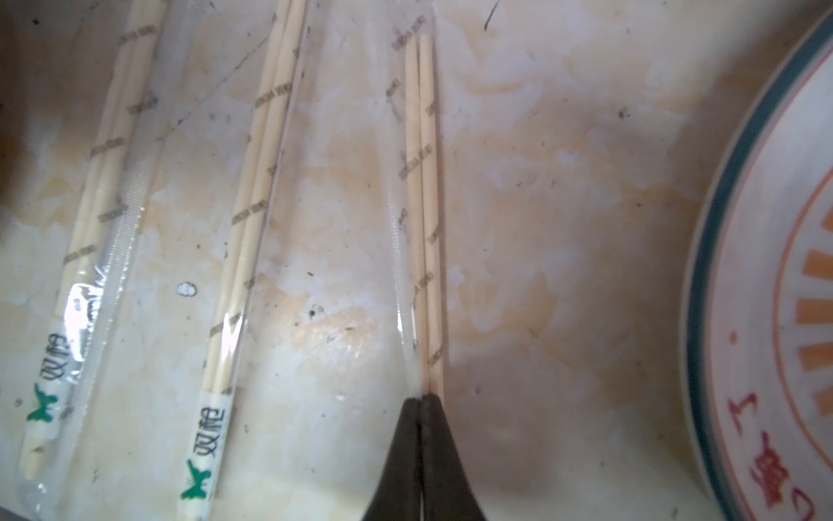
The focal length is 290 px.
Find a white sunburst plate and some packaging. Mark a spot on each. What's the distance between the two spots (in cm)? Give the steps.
White sunburst plate: at (759, 281), depth ≈ 7.8 cm
Packaging: at (403, 67), depth ≈ 9.6 cm
Difference across the image ≈ 11.6 cm
Depth difference = 9.6 - 7.8 = 1.8 cm
Total distance = sqrt(difference across the image^2 + depth difference^2) = sqrt(11.6^2 + 1.8^2) = 11.7 cm
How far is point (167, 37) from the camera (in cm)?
10.0
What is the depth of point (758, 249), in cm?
7.6
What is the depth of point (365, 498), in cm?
10.4
